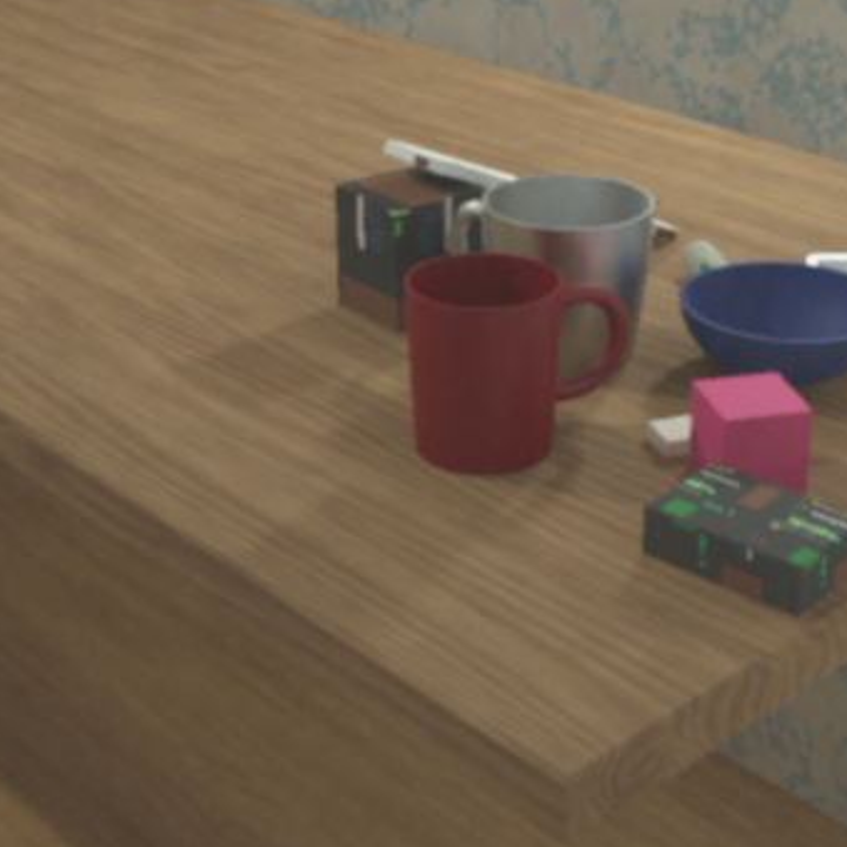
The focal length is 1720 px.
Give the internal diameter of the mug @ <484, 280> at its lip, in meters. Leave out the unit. 0.071
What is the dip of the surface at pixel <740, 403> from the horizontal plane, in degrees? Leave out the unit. 0
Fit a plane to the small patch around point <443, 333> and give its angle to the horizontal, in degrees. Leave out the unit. 88
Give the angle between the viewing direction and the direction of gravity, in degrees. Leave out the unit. 64
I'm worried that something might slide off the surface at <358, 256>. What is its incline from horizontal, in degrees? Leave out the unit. 90
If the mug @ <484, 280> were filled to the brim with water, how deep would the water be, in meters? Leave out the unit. 0.082
